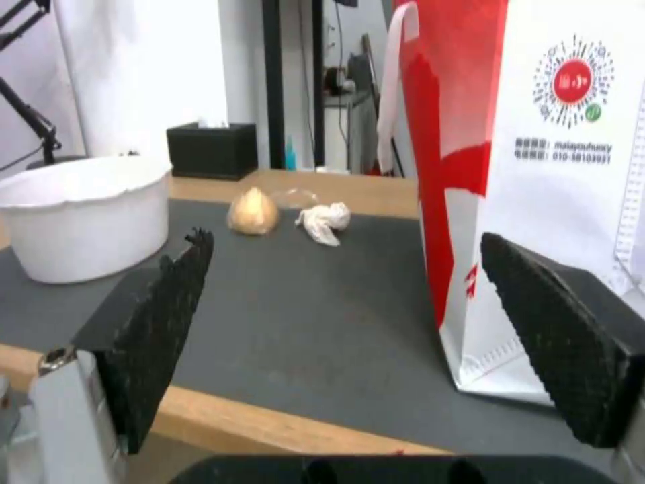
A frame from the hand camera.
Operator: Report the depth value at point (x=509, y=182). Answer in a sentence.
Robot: Looking through the camera, point (x=509, y=182) is about 243 millimeters away.
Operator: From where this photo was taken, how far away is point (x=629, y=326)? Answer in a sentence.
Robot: Measured from the camera, point (x=629, y=326) is 76 millimeters away.
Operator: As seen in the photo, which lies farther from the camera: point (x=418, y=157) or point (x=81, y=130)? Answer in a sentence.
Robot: Of point (x=418, y=157) and point (x=81, y=130), the camera is farther from point (x=81, y=130).
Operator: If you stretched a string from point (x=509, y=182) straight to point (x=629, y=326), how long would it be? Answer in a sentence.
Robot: The direct distance between point (x=509, y=182) and point (x=629, y=326) works out to 185 millimeters.
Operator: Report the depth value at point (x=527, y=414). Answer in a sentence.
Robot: Seen from the camera, point (x=527, y=414) lies at a depth of 273 millimeters.
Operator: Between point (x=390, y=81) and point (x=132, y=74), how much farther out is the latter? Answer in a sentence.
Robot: Relative to point (x=390, y=81), point (x=132, y=74) is further back by 638 millimeters.
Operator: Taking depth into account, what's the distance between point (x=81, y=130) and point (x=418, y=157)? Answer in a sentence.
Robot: The vector from point (x=81, y=130) to point (x=418, y=157) has a length of 1160 millimeters.
